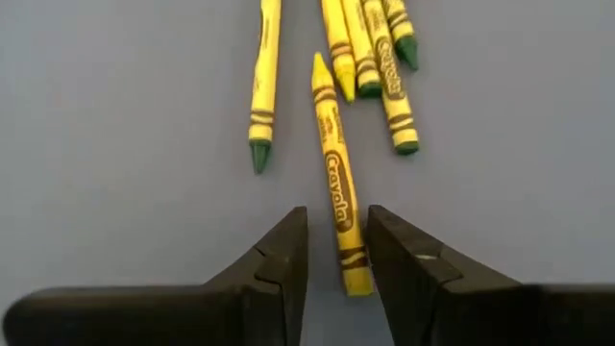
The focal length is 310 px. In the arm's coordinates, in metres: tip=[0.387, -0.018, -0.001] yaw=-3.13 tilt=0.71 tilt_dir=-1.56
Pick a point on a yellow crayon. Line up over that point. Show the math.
Yellow crayon: pixel (338, 173)
Where the gripper would land: (336, 226)
Offset right in the picture ≈ 0.001 m
Offset up in the picture ≈ 0.018 m
Picture right, in the arm's axes = (cos(yaw), sin(yaw)) = (cos(-3.13), sin(-3.13)) = (-1.000, -0.012)
Picture up, in the arm's axes = (-sin(yaw), cos(yaw)) = (0.012, -1.000)
Move = offset right · picture right + offset up · picture up = 0.001 · (-1.000, -0.012) + 0.018 · (0.012, -1.000) = (-0.001, -0.018) m
New position = tip + move = (0.387, -0.018) + (-0.001, -0.018) = (0.386, -0.036) m
Length of the move = √((-0.001)² + (-0.018)²) = 0.018 m
Lined up to begin with (within 0.02 m)? 0.018 < 0.02, so yes
